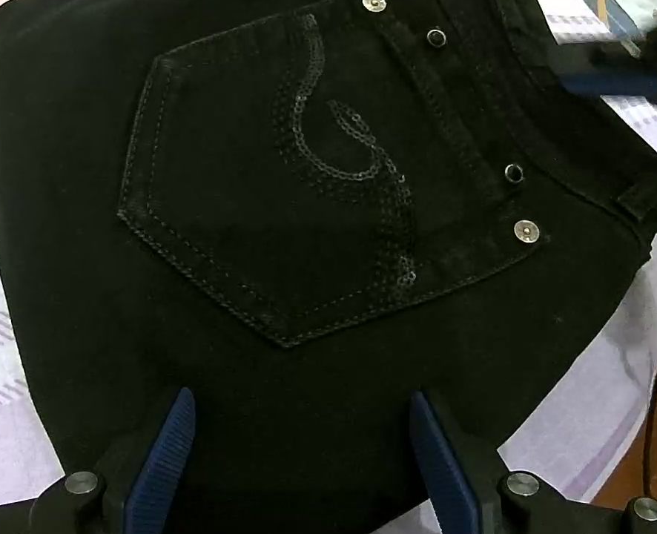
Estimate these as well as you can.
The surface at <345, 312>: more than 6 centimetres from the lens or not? yep
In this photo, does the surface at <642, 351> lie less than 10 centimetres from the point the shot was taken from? nope
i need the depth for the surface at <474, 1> ~17.3 centimetres
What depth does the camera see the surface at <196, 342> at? ~11.7 centimetres
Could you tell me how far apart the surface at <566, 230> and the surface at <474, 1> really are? ~10.9 centimetres
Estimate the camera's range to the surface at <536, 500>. ~7.0 centimetres
